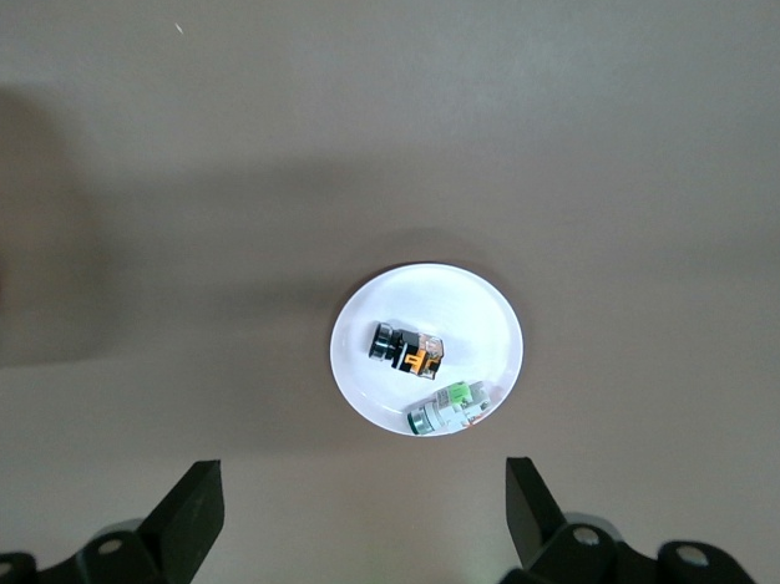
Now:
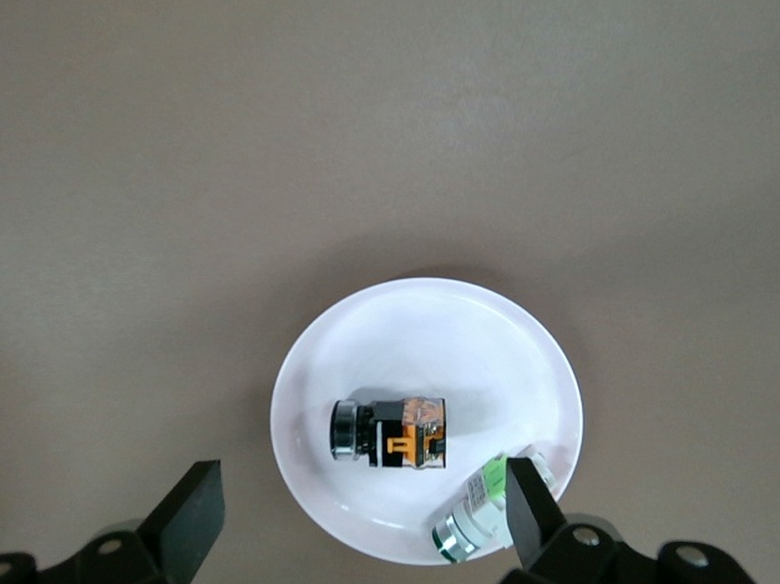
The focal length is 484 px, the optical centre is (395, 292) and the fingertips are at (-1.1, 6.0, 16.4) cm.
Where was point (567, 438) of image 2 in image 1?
[504, 383]
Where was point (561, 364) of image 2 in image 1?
[517, 340]
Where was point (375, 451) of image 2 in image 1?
[398, 359]
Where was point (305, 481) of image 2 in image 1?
[340, 366]
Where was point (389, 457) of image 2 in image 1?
[403, 365]
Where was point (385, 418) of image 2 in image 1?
[409, 342]
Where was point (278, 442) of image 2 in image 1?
[334, 338]
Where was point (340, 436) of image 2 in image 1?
[379, 345]
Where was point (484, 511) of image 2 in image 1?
[445, 410]
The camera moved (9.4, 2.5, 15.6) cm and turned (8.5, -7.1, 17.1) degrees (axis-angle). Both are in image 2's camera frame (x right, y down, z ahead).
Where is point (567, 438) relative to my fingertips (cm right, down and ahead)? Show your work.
In image 1: (504, 383)
Lens distortion: small
Without the rotation = (504, 383) rotated by (-8.5, 7.1, -17.1) degrees = (609, 415)
Disparity in x = 609 − 567 = 42 px
Pixels from centre = 609 − 395 = 214 px
Depth = (focal length × move right − pixels from centre × move ahead) ÷ disparity = (484 × 9.4 − 214 × 15.6) ÷ 42 = (4549.6 − 3338.4) ÷ 42 = 1211.2 ÷ 42 = 28.8 cm
Right of the camera = (x − centre x) × depth ÷ focal length = (567 − 395) × 28.8 ÷ 484 = 10.2 cm
Down from the camera = (y − centre y) × depth ÷ focal length = (438 − 292) × 28.8 ÷ 484 = 8.7 cm
From the fingertips = (right, down, depth) − fingertips = (10.2, 8.7, 28.8) − (-1.1, 6.0, 16.4) = (11.3, 2.7, 12.4) cm
Between the fingers? no
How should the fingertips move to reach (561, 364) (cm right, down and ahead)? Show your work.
In image 1: (517, 340)
Lens distortion: small
Without the rotation = (517, 340) rotated by (-8.5, 7.1, -17.1) degrees = (606, 366)
Disparity in x = 606 − 561 = 45 px
Pixels from centre = 606 − 395 = 211 px
Depth = (focal length × move right − pixels from centre × move ahead) ÷ disparity = (484 × 9.4 − 211 × 15.6) ÷ 45 = (4549.6 − 3291.6) ÷ 45 = 1258 ÷ 45 = 28.0 cm
Right of the camera = (x − centre x) × depth ÷ focal length = (561 − 395) × 28.0 ÷ 484 = 9.6 cm
Down from the camera = (y − centre y) × depth ÷ focal length = (364 − 292) × 28.0 ÷ 484 = 4.2 cm
From the fingertips = (right, down, depth) − fingertips = (9.6, 4.2, 28.0) − (-1.1, 6.0, 16.4) = (10.7, -1.8, 11.6) cm
Between the fingers? no
